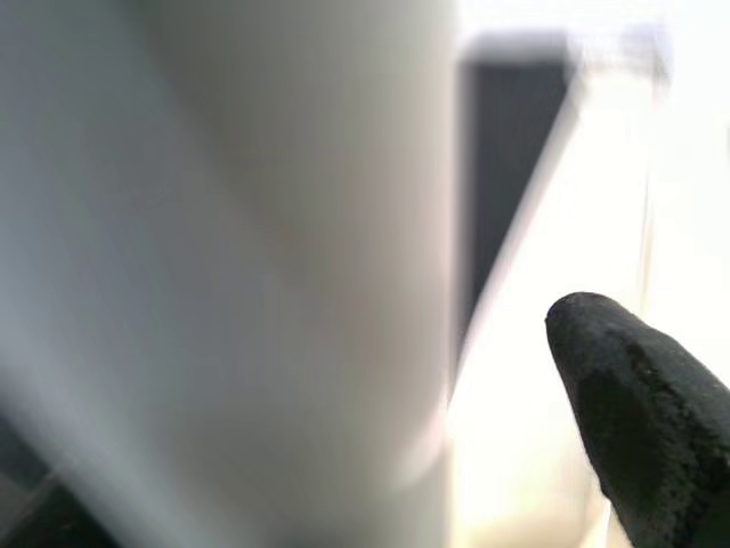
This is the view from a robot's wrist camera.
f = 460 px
| depth reading for pixel (43,212) (inches) | 3.7 |
| pixel (75,281) range from camera (inches) | 3.9 |
| pixel (558,312) z-depth (inches) | 3.5 |
| pixel (75,281)–pixel (184,125) distance (inches) | 2.0 |
| pixel (608,433) camera depth (inches) | 2.8 |
| viewer distance to pixel (686,394) (inches) | 2.4 |
